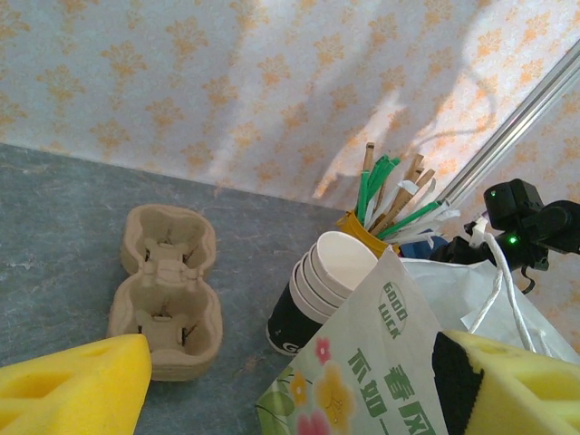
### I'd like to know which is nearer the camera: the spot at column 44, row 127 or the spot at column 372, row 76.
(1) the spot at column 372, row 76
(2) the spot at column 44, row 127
(2)

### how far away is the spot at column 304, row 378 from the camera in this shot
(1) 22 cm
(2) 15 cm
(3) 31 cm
(3)

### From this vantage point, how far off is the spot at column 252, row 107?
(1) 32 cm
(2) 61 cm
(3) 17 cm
(2)

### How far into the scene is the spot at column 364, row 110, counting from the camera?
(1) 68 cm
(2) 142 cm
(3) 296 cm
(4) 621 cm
(1)

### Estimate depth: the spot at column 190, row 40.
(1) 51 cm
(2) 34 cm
(1)

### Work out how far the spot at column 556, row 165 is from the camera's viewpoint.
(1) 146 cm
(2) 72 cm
(2)

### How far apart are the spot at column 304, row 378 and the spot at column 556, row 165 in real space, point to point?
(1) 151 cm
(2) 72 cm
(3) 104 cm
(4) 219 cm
(2)

